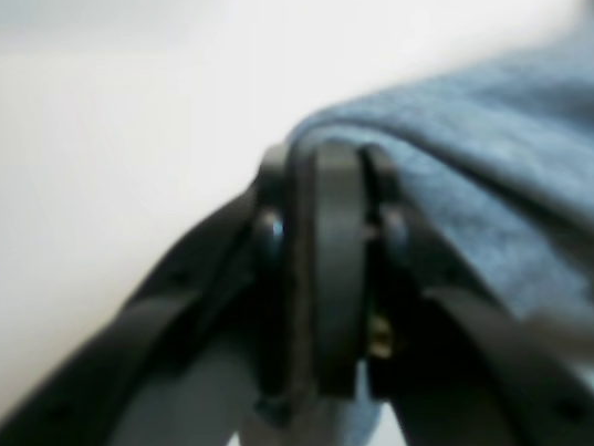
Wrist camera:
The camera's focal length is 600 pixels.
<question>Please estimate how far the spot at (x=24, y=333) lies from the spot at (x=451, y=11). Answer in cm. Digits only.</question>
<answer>27.0</answer>
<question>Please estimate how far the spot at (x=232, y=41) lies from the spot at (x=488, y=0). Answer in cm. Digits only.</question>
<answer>12.9</answer>
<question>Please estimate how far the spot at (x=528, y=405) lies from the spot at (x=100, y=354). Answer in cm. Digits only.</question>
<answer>4.8</answer>
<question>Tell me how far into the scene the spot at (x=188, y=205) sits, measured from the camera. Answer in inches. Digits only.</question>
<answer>12.0</answer>
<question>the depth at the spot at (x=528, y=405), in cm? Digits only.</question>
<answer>6.2</answer>
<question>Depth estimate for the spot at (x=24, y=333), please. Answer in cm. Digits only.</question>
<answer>32.2</answer>
